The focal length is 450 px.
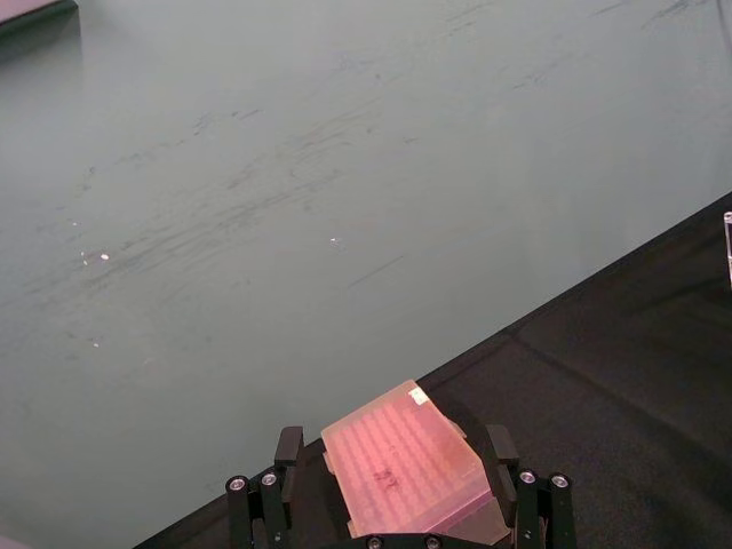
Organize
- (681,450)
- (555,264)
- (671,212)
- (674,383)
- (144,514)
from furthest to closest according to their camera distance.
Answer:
(671,212)
(555,264)
(144,514)
(674,383)
(681,450)

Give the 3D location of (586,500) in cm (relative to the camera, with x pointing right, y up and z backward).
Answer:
(12.7, -13.5, -26.1)

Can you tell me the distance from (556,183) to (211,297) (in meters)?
0.661

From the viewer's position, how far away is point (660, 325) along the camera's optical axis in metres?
0.364

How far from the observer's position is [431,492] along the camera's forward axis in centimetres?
24.1

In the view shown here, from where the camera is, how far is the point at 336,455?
0.292 meters

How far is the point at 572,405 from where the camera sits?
329 mm

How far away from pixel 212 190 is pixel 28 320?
12.08 inches

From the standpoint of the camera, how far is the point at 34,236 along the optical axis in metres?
0.598

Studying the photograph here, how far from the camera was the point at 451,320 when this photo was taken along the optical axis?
2.794 feet

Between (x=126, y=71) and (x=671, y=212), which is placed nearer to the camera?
(x=126, y=71)

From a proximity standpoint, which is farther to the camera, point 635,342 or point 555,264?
point 555,264

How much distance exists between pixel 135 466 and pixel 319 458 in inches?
19.38

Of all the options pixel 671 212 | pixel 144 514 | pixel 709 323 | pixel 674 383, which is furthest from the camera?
pixel 671 212

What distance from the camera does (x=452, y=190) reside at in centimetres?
79.1

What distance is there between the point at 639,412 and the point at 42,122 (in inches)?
28.41

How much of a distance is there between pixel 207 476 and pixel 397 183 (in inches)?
23.10

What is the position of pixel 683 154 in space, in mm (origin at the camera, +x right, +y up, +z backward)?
(672, 242, -952)

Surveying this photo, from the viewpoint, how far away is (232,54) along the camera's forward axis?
63.2 cm

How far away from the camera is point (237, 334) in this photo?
71.8cm

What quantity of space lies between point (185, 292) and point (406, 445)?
505 mm

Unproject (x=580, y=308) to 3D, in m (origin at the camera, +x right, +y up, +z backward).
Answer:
(0.199, -0.037, -0.420)

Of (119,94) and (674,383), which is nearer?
(674,383)
